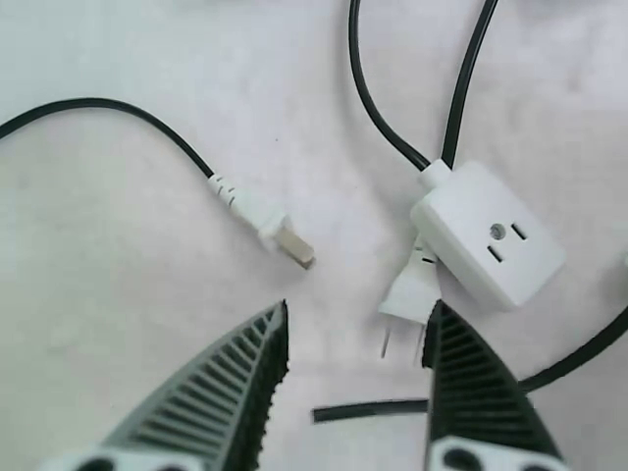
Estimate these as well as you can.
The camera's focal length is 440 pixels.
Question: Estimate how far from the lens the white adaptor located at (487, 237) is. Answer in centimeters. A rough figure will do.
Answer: 15 cm.

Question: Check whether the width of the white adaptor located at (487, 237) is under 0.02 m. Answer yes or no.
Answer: No.

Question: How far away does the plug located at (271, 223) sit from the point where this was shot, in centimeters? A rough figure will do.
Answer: 16 cm.

